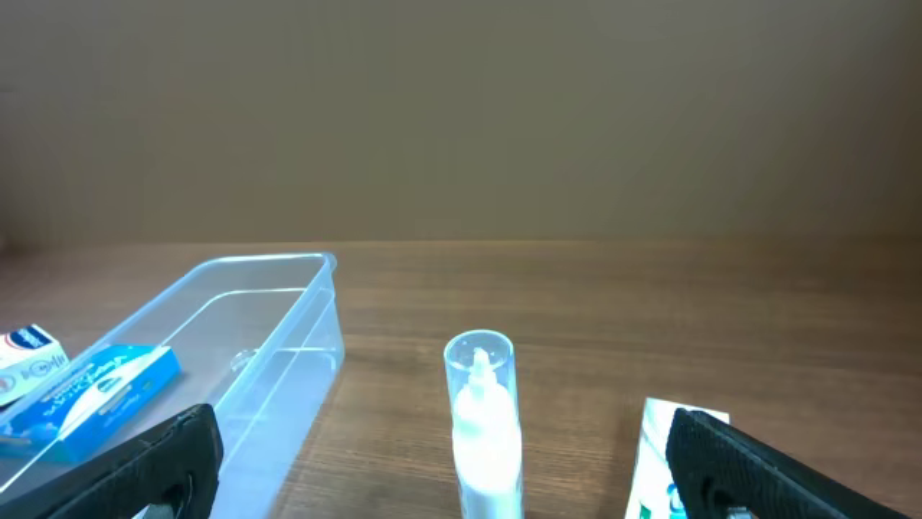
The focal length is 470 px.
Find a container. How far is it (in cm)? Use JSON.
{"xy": [245, 319], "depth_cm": 42.9}
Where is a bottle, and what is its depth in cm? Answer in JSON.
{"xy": [479, 351], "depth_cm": 19.3}
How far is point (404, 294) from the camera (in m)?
0.52
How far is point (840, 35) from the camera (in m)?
0.44
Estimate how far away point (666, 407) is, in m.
0.30
